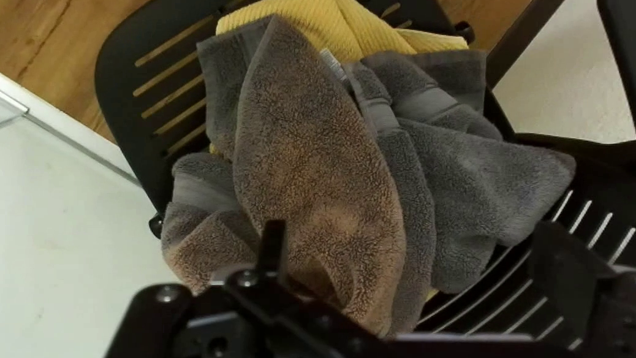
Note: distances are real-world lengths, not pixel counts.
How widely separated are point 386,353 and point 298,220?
1.110 ft

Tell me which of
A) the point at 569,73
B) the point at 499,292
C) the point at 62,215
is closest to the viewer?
the point at 499,292

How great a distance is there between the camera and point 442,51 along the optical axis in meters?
0.543

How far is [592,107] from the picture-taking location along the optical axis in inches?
29.78

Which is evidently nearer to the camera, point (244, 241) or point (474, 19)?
point (244, 241)

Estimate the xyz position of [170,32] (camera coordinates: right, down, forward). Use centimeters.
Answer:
(-17.4, -17.4, 53.8)

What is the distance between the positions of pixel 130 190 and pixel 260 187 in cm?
73.1

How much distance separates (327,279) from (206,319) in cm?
29.5

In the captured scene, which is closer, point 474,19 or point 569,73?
point 569,73

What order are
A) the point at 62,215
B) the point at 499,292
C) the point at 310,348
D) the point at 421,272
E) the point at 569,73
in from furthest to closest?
the point at 62,215 → the point at 569,73 → the point at 499,292 → the point at 421,272 → the point at 310,348

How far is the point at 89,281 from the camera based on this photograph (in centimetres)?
111.3

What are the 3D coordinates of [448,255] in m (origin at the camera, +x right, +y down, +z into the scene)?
(0.125, 0.073, 0.425)

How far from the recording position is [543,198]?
0.442 meters

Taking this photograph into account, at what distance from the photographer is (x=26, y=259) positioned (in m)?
1.068

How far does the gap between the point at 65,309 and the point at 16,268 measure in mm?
150

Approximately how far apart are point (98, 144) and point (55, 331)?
0.508 metres

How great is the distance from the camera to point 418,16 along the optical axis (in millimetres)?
546

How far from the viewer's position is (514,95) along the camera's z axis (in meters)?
0.987

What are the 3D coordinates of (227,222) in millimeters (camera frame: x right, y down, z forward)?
(-96, 46, 482)

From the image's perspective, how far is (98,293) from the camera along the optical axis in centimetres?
112.6

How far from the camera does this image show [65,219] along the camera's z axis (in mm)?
1055

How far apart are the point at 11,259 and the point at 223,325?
1.182 meters

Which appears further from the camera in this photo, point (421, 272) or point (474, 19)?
point (474, 19)
